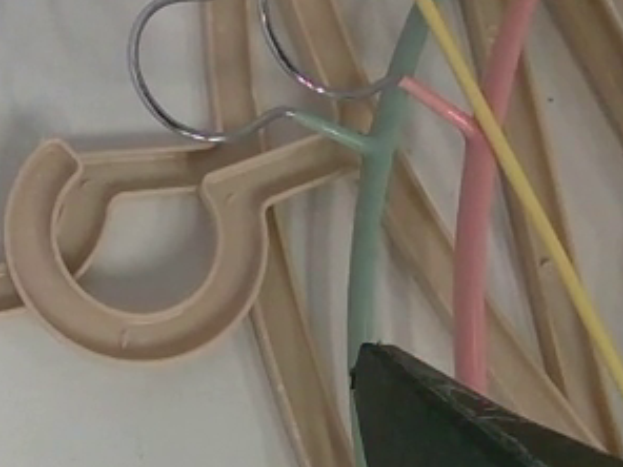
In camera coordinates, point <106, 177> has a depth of 27.9cm.
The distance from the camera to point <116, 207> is 28.0cm.
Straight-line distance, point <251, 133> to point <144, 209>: 4.4cm.
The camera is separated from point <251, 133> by 29.9cm.
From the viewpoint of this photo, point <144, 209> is 28.3cm away.
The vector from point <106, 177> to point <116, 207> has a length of 1.0cm.
